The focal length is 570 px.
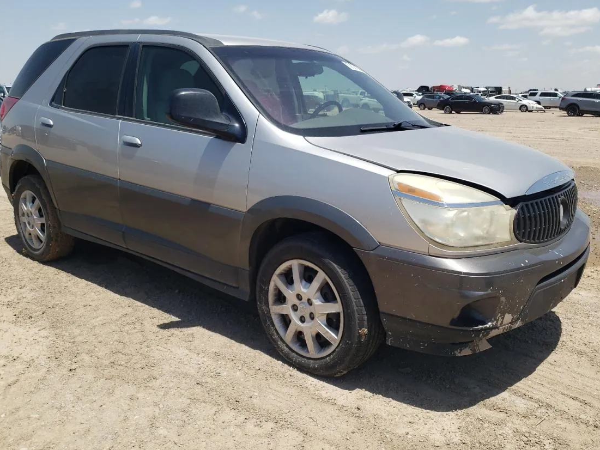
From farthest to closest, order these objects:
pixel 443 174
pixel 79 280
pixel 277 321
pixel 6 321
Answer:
pixel 79 280 > pixel 6 321 > pixel 277 321 > pixel 443 174

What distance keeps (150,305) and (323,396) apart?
5.89 ft

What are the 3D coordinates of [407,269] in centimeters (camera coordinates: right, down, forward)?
(53, 22, 285)

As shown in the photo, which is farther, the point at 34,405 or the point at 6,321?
the point at 6,321

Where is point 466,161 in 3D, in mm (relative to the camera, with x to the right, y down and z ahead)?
(901, -343, 3093)

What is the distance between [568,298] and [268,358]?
2469mm

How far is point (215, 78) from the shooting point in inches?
145

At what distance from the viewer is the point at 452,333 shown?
2860 millimetres

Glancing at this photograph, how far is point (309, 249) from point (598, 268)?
3341 millimetres

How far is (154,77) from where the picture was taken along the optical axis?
4108 millimetres

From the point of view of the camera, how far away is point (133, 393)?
317 centimetres

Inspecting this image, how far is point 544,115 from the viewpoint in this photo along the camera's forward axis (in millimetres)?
37703

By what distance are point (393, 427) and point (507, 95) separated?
4853cm

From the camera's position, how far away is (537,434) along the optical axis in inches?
111

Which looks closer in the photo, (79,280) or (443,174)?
(443,174)

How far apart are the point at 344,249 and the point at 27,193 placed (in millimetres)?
3476

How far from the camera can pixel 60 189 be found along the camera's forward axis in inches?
188

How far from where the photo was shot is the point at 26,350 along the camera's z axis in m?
3.66

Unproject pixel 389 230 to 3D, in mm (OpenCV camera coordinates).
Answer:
(450, 29, 2884)

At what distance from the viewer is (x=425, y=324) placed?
2899 mm

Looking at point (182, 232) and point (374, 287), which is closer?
point (374, 287)

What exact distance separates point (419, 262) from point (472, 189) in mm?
454

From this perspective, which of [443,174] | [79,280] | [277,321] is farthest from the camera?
[79,280]
